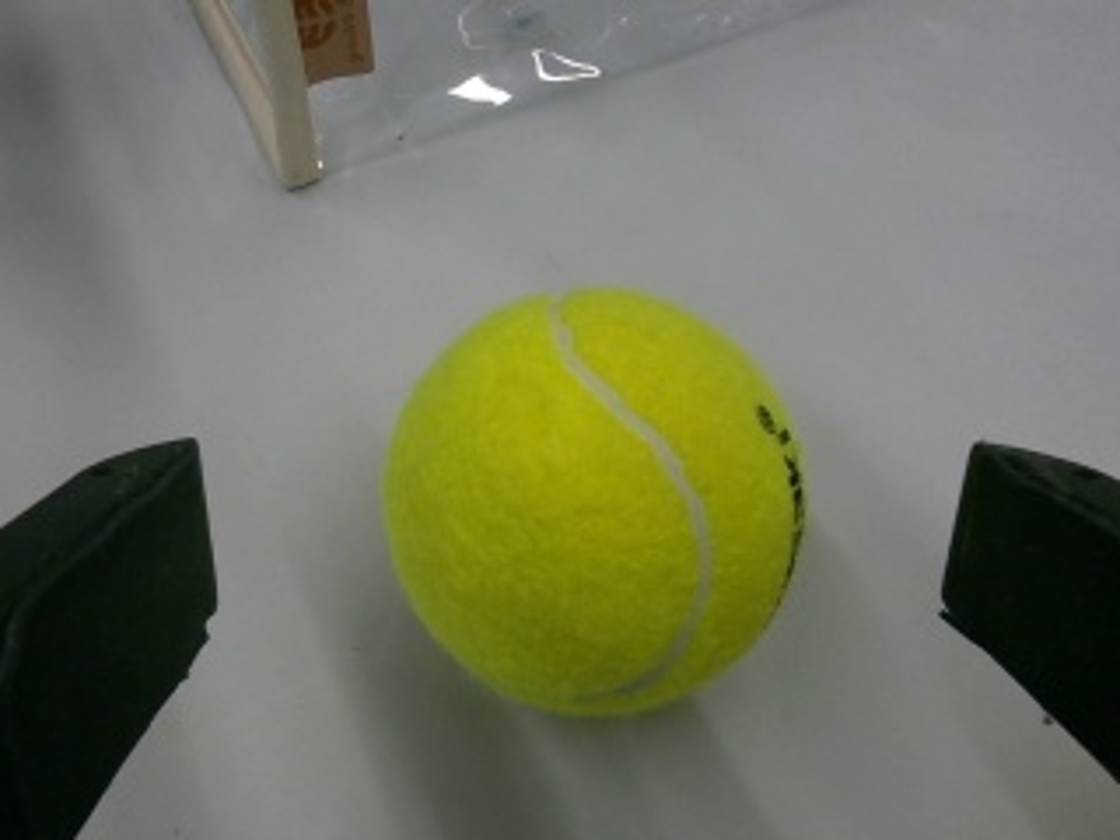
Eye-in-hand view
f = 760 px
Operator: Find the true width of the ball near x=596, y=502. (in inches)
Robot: Approximately 2.3 in
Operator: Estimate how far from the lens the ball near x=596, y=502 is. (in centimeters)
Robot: Approximately 9.2 cm
